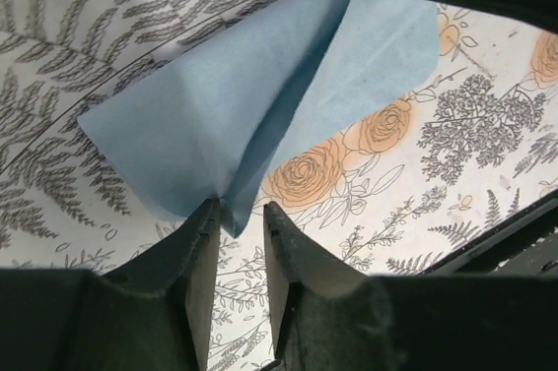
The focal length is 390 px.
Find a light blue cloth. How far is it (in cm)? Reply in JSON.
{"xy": [198, 132], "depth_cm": 13.2}
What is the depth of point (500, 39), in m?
0.170
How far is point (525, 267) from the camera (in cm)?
28.2
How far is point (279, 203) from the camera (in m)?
0.165
